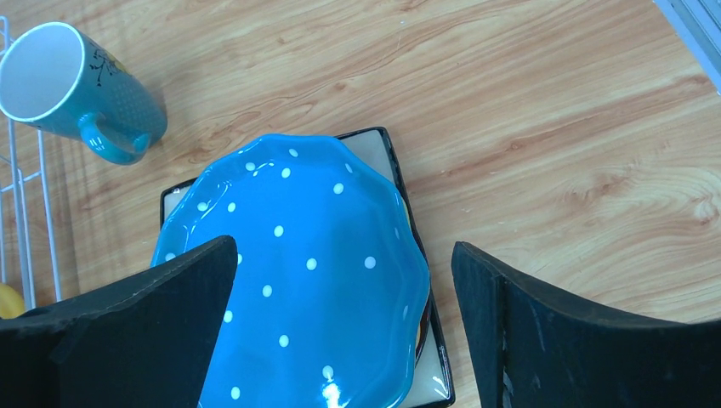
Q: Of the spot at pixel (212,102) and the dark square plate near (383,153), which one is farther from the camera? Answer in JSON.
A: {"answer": "spot at pixel (212,102)"}
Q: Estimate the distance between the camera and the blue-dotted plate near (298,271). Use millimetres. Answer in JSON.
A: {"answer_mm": 221}
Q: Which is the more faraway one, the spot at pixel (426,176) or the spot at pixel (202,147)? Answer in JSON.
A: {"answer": "spot at pixel (202,147)"}
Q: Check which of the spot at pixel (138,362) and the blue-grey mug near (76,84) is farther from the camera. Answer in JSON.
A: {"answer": "blue-grey mug near (76,84)"}
